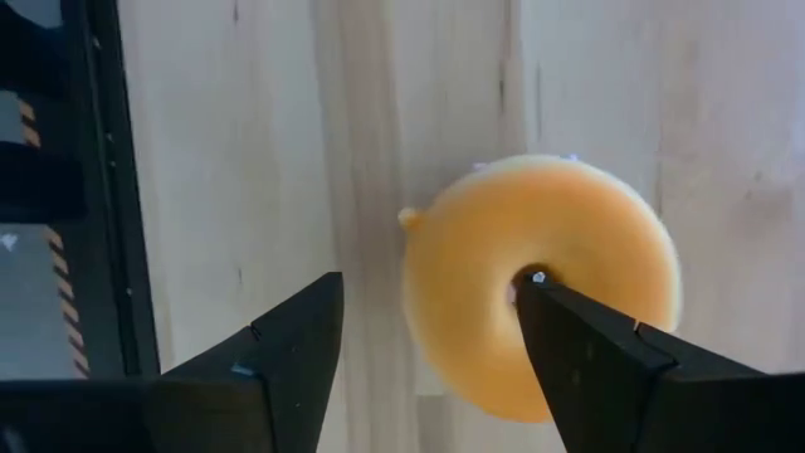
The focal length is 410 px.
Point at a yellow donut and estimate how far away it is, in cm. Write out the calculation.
Pixel: (541, 212)
Endpoints: (424, 352), (640, 197)
Size in pixels = √((640 - 424)² + (352 - 197)²) = 266 px
Real size ≈ 7.6 cm
Depth = focal length × real size / size in pixels = 410 × 7.6 / 266 = 11.7 cm
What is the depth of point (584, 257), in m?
0.12
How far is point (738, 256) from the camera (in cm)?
13.8
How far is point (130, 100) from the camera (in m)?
0.14
